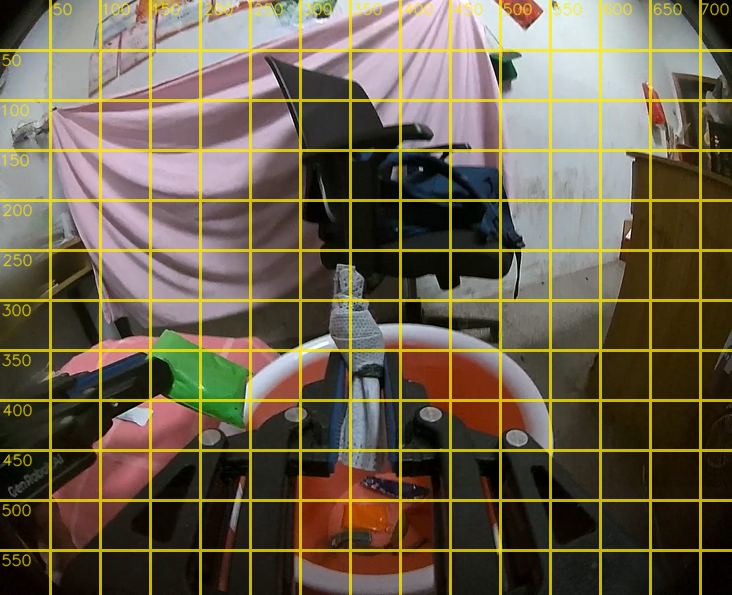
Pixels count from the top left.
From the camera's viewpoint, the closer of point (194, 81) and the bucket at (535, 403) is the bucket at (535, 403).
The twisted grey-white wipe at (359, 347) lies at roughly 4.3 inches from the camera.
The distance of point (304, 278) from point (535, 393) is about 35.3 inches.
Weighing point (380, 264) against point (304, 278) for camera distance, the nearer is point (380, 264).
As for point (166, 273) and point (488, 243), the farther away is point (166, 273).
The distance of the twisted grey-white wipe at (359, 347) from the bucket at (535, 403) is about 7.0 inches.
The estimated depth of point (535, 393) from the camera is 7.7 inches.
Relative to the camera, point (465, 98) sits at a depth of 32.6 inches.
